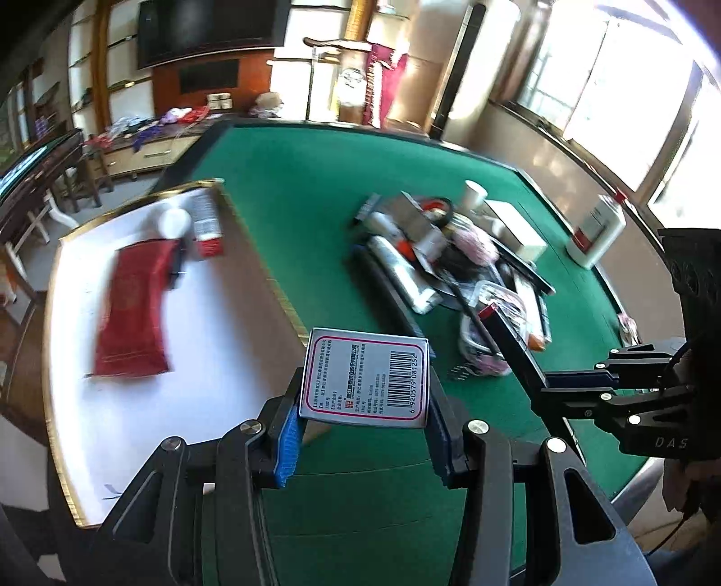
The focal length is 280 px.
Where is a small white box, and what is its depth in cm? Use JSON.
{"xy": [366, 377], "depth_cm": 9.6}
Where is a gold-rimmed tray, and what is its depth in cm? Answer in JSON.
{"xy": [289, 302], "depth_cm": 23.9}
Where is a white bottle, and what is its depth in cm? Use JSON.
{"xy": [174, 221], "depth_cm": 23.2}
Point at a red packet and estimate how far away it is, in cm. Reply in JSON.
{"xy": [133, 309], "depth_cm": 17.2}
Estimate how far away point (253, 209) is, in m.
0.313
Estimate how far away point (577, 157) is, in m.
1.013
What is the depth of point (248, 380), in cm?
19.3
